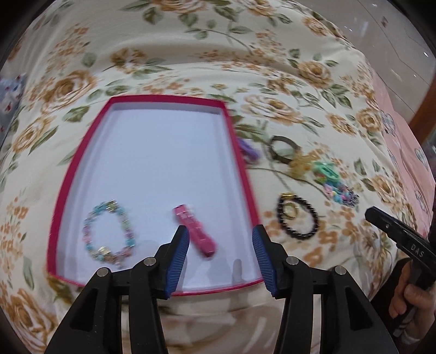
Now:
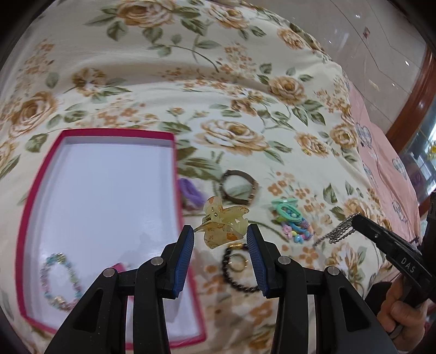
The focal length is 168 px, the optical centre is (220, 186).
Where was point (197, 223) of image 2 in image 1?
[253, 174]
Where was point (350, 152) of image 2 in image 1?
[376, 135]
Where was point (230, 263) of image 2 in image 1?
[284, 210]
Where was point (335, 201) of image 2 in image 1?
[364, 173]
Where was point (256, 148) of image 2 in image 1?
[295, 121]
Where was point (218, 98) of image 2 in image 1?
[254, 77]
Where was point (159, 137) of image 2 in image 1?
[210, 104]
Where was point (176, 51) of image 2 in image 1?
[212, 35]
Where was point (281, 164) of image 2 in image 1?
[317, 136]
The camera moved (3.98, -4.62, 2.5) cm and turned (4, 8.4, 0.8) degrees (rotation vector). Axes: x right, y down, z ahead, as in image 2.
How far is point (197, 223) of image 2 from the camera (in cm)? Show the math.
In image 1: (253, 174)
Lens distortion: small
Corrected for the turn = (253, 174) rotated by (-4, -8.4, -0.8) degrees = (228, 186)
Disparity in y = 186 − 223 = -37 px
Pixels from centre = 186 − 186 = 0 px
Depth = (focal length × move down − pixels from centre × move ahead) / disparity = (168 × (-4.62) − 0 × 2.5) / (-37) = (-776.16 − 0) / (-37) = -776.16 / (-37) = 21.0 cm
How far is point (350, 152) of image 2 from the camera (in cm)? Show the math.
In image 1: (376, 135)
Lens distortion: too large to triangulate
Depth ≈ 53.2 cm
